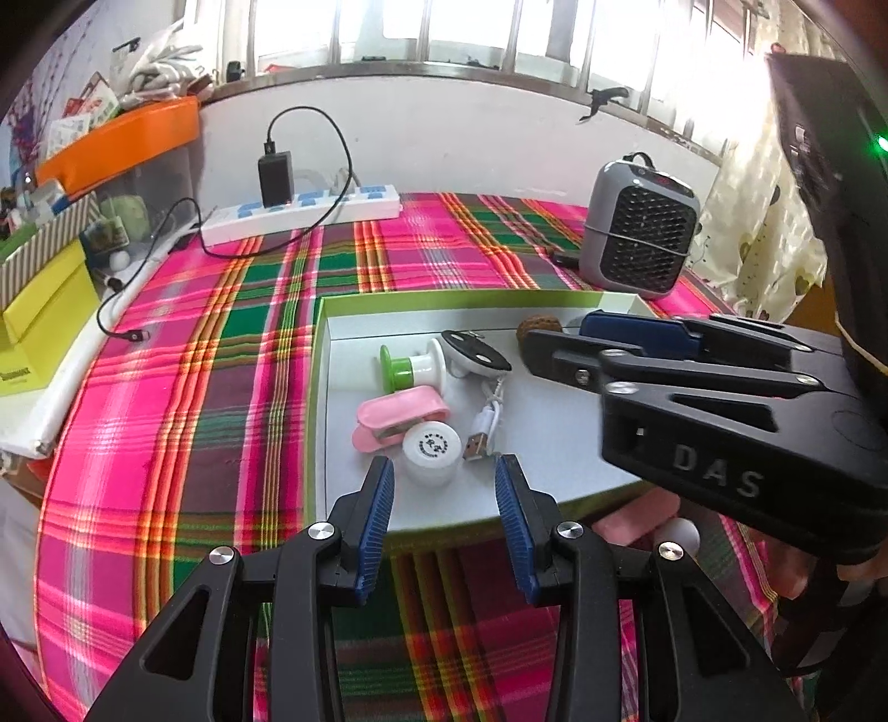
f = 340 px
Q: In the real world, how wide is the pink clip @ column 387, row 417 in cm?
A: 2.1 centimeters
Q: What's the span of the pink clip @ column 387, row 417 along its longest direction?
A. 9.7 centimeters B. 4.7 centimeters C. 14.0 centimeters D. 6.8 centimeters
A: B. 4.7 centimeters
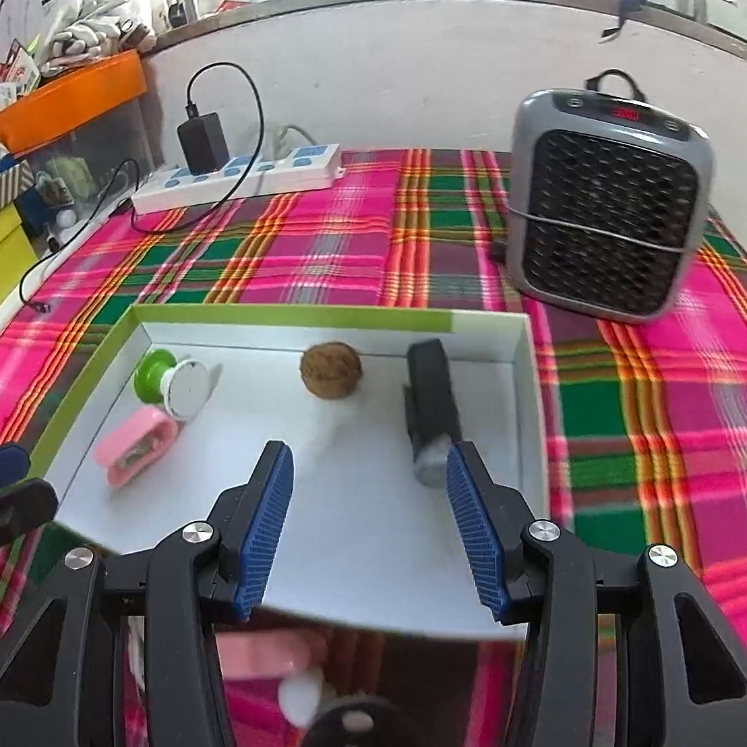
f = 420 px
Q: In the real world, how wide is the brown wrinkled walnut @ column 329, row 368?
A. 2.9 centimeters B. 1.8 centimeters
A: A. 2.9 centimeters
